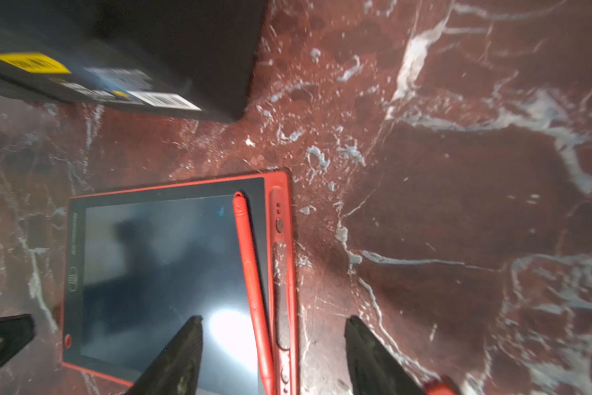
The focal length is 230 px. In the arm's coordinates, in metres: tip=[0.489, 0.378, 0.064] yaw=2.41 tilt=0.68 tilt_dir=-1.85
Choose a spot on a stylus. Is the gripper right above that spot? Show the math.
Stylus: pixel (241, 210)
Going straight down, the gripper lands at: (296, 300)
Error right in the picture ≈ -0.036 m
Error up in the picture ≈ 0.050 m
Picture right, in the arm's axes = (cos(yaw), sin(yaw)) = (cos(2.41), sin(2.41)) = (-0.744, 0.668)
Picture up, in the arm's axes = (-sin(yaw), cos(yaw)) = (-0.668, -0.744)
Move = error right · picture right + error up · picture up = -0.036 · (-0.744, 0.668) + 0.050 · (-0.668, -0.744) = (-0.007, -0.061) m
Target = tip + move = (0.489, 0.378) + (-0.007, -0.061) = (0.482, 0.317) m
Length of the move = √((-0.007)² + (-0.061)²) = 0.061 m
Lined up (within 0.02 m)? 0.061 ≥ 0.02, so no
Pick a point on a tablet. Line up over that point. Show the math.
Tablet: pixel (153, 271)
Going straight down, the gripper lands at: (296, 300)
Error right in the picture ≈ -0.114 m
Error up in the picture ≈ 0.008 m
Picture right, in the arm's axes = (cos(yaw), sin(yaw)) = (cos(2.41), sin(2.41)) = (-0.744, 0.668)
Picture up, in the arm's axes = (-sin(yaw), cos(yaw)) = (-0.668, -0.744)
Move = error right · picture right + error up · picture up = -0.114 · (-0.744, 0.668) + 0.008 · (-0.668, -0.744) = (0.079, -0.082) m
Target = tip + move = (0.489, 0.378) + (0.079, -0.082) = (0.568, 0.296) m
Length of the move = √(0.079² + (-0.082)²) = 0.114 m
Already lined up (within 0.02 m)? 0.114 ≥ 0.02, so no
